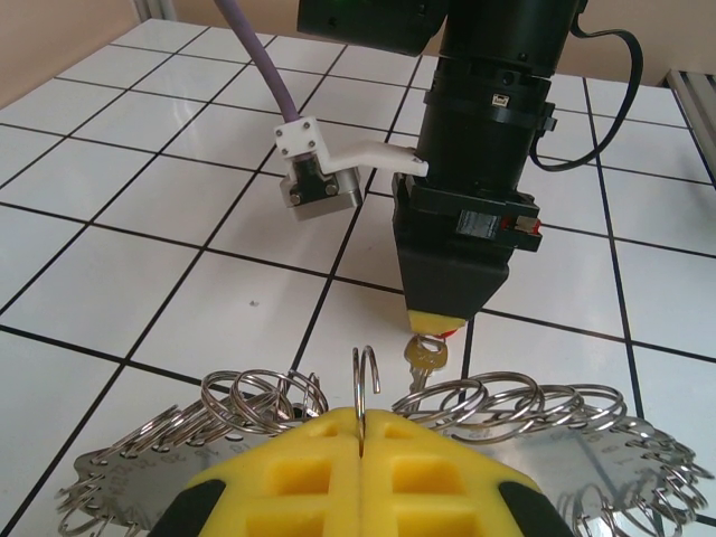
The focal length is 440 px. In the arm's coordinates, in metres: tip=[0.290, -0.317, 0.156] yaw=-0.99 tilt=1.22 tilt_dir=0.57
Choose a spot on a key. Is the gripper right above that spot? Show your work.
Key: at (423, 359)
Where the gripper would land: below the image
Gap right in the image ~ 0.041 m
Gap up in the image ~ 0.107 m
Image right, in the arm's axes = (cos(yaw), sin(yaw)) = (cos(-0.99), sin(-0.99)) = (0.549, -0.836)
Image up, in the arm's axes = (-sin(yaw), cos(yaw)) = (0.836, 0.549)
Move = gap right * image right + gap up * image up = 0.041 * (0.549, -0.836) + 0.107 * (0.836, 0.549) = (0.112, 0.024) m
New position = tip + move = (0.290, -0.317) + (0.112, 0.024) = (0.402, -0.293) m
Distance to move = sqrt(0.112**2 + 0.024**2) = 0.115 m
Lined up (within 0.02 m)? 0.115 >= 0.02, so no
